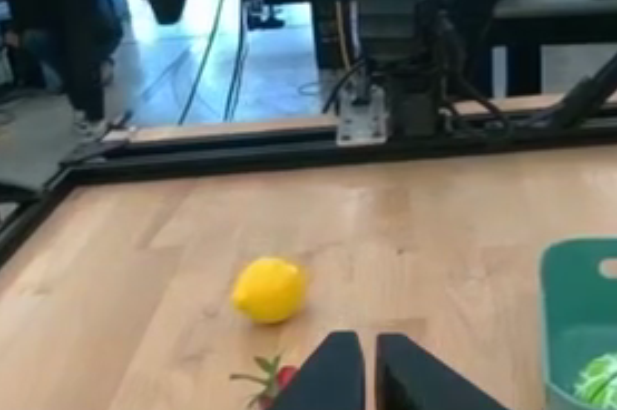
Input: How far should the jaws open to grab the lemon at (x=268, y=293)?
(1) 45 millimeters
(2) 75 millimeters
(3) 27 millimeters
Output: 1
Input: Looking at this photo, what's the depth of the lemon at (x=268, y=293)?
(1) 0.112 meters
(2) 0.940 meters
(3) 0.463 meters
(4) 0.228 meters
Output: 3
